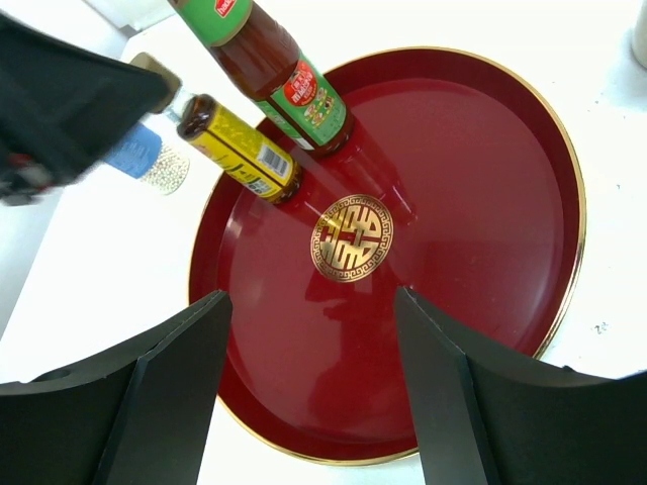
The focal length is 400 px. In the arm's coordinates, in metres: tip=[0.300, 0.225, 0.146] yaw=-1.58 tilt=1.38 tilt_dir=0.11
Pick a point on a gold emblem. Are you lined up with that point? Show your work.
Gold emblem: pixel (351, 239)
Where the gripper would land if lowered vertically: (426, 353)
Offset right in the image ≈ -0.046 m
Offset up in the image ≈ 0.090 m
Image right, in the arm's axes = (cos(yaw), sin(yaw)) = (cos(-1.58), sin(-1.58)) = (-0.009, -1.000)
Image up, in the arm's axes = (-sin(yaw), cos(yaw)) = (1.000, -0.009)
Move = offset right × image right + offset up × image up = -0.046 × (-0.009, -1.000) + 0.090 × (1.000, -0.009) = (0.090, 0.045) m
Target = tip + move = (0.300, 0.225) + (0.090, 0.045) = (0.390, 0.270) m
Distance to move = √(0.090² + 0.045²) = 0.101 m
Lined up (within 0.02 m)? 0.101 ≥ 0.02, so no
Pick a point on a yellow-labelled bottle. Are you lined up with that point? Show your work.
Yellow-labelled bottle: pixel (246, 154)
Where the gripper would land if lowered vertically: (426, 353)
Offset right in the image ≈ -0.094 m
Offset up in the image ≈ 0.146 m
Image right, in the arm's axes = (cos(yaw), sin(yaw)) = (cos(-1.58), sin(-1.58)) = (-0.009, -1.000)
Image up, in the arm's axes = (-sin(yaw), cos(yaw)) = (1.000, -0.009)
Move = offset right × image right + offset up × image up = -0.094 × (-0.009, -1.000) + 0.146 × (1.000, -0.009) = (0.147, 0.093) m
Target = tip + move = (0.300, 0.225) + (0.147, 0.093) = (0.447, 0.318) m
Distance to move = √(0.147² + 0.093²) = 0.174 m
Lined up (within 0.02 m)? 0.174 ≥ 0.02, so no
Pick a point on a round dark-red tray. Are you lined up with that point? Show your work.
Round dark-red tray: pixel (466, 156)
Where the gripper would land if lowered vertically: (426, 353)
Offset right in the image ≈ 0.047 m
Offset up in the image ≈ 0.126 m
Image right, in the arm's axes = (cos(yaw), sin(yaw)) = (cos(-1.58), sin(-1.58)) = (-0.009, -1.000)
Image up, in the arm's axes = (-sin(yaw), cos(yaw)) = (1.000, -0.009)
Move = offset right × image right + offset up × image up = 0.047 × (-0.009, -1.000) + 0.126 × (1.000, -0.009) = (0.126, -0.048) m
Target = tip + move = (0.300, 0.225) + (0.126, -0.048) = (0.426, 0.177) m
Distance to move = √(0.126² + (-0.048)²) = 0.135 m
Lined up (within 0.02 m)? 0.135 ≥ 0.02, so no
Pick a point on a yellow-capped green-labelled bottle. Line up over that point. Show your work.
Yellow-capped green-labelled bottle: pixel (259, 56)
Where the gripper would land if lowered vertically: (426, 353)
Offset right in the image ≈ -0.046 m
Offset up in the image ≈ 0.175 m
Image right, in the arm's axes = (cos(yaw), sin(yaw)) = (cos(-1.58), sin(-1.58)) = (-0.009, -1.000)
Image up, in the arm's axes = (-sin(yaw), cos(yaw)) = (1.000, -0.009)
Move = offset right × image right + offset up × image up = -0.046 × (-0.009, -1.000) + 0.175 × (1.000, -0.009) = (0.175, 0.044) m
Target = tip + move = (0.300, 0.225) + (0.175, 0.044) = (0.475, 0.269) m
Distance to move = √(0.175² + 0.044²) = 0.180 m
Already lined up (within 0.02 m)? 0.180 ≥ 0.02, so no
